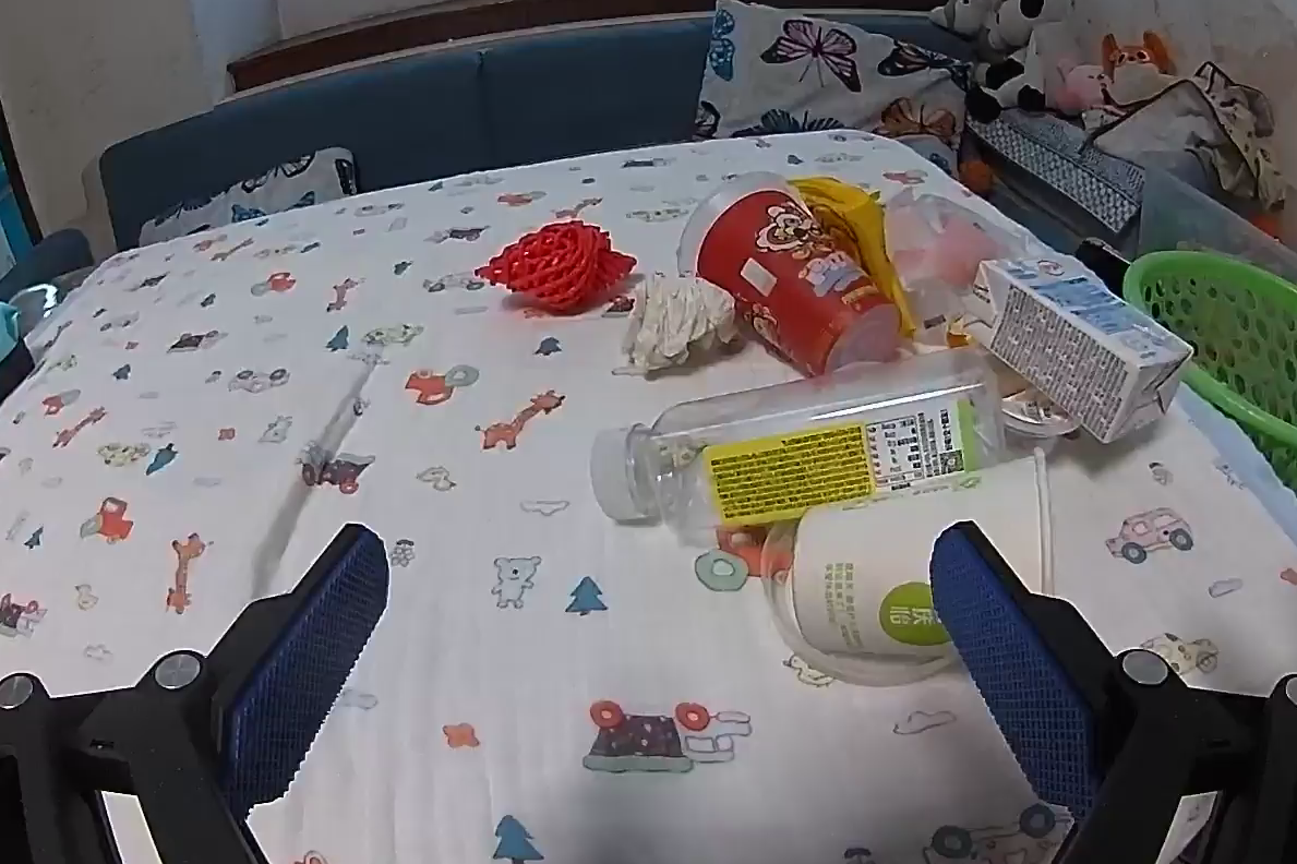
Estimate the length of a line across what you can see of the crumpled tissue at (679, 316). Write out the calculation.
Real span ~ 4.8 cm
Edges: (679, 276), (679, 366)
Span in pixels = 366 - 276 = 90 px
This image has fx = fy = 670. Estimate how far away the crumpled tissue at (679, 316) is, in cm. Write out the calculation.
Distance = focal length * real span / span in pixels = 670 * 4.8 / 90 = 35.7 cm
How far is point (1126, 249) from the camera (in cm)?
92.8
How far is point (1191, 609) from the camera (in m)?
0.20
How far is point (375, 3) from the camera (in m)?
1.78
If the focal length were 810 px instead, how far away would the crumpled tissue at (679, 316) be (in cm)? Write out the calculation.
Distance = focal length * real span / span in pixels = 810 * 4.8 / 90 = 43.2 cm
